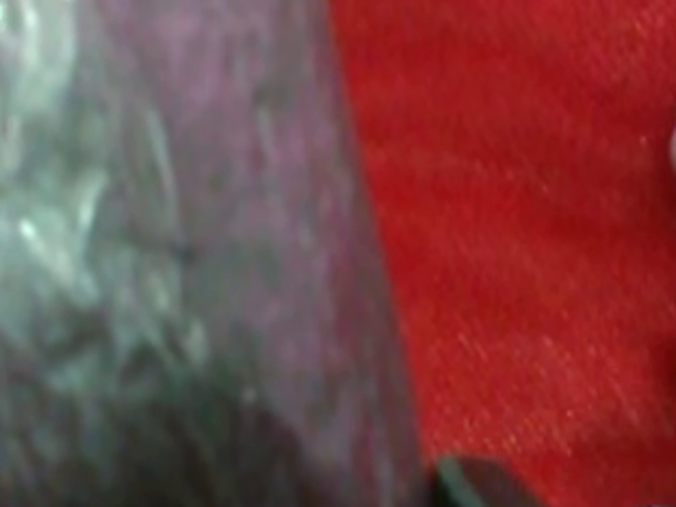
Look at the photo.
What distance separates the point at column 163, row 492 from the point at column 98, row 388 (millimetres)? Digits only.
9
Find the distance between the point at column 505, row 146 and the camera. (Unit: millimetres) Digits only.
249
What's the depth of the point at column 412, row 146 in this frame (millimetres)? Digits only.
252
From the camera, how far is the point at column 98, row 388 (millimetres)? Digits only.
88
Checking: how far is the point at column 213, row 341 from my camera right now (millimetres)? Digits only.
90
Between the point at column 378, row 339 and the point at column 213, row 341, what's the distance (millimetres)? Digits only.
14
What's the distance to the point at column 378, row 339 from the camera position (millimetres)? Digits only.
98
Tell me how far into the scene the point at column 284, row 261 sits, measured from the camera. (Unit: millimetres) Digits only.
92
